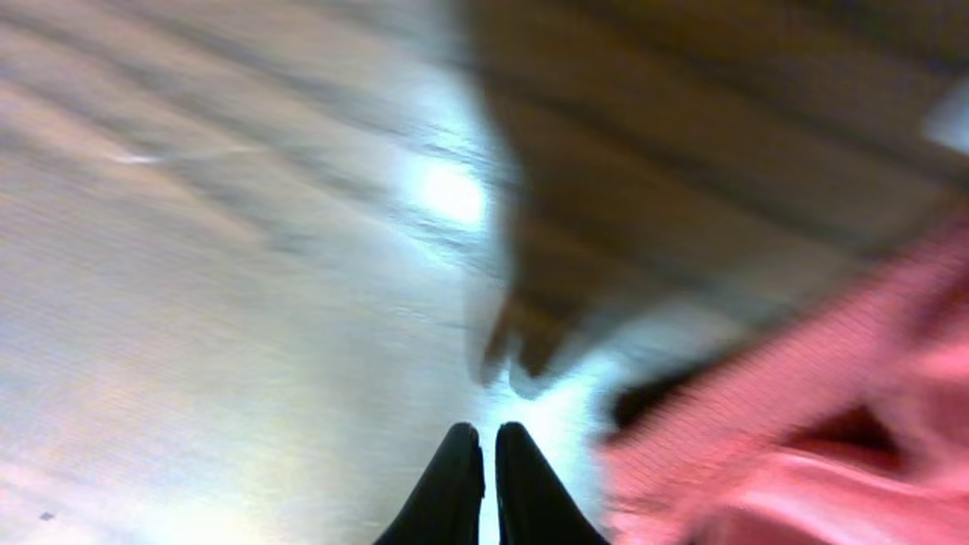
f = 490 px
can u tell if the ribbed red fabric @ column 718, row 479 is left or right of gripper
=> right
